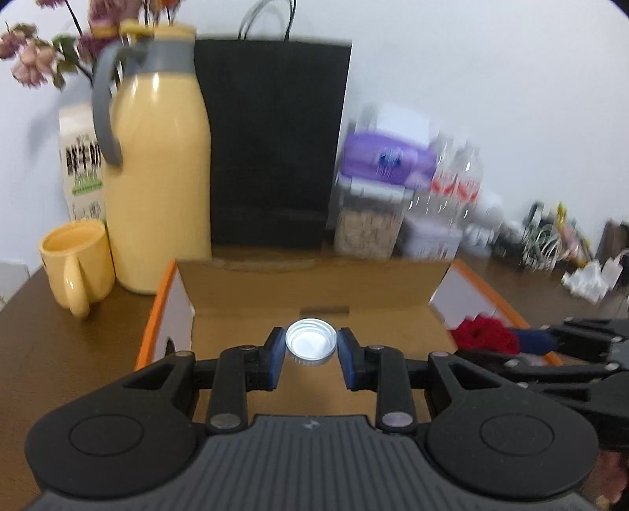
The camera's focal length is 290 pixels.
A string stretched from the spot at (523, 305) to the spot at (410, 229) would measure 245 millimetres.
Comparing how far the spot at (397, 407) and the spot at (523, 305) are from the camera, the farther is the spot at (523, 305).
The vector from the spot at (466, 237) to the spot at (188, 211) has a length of 552 millimetres.
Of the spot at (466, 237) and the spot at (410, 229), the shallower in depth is the spot at (410, 229).
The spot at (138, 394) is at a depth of 62 millimetres.
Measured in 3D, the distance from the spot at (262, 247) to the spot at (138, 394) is 403 millimetres.
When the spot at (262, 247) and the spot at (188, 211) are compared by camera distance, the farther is the spot at (262, 247).
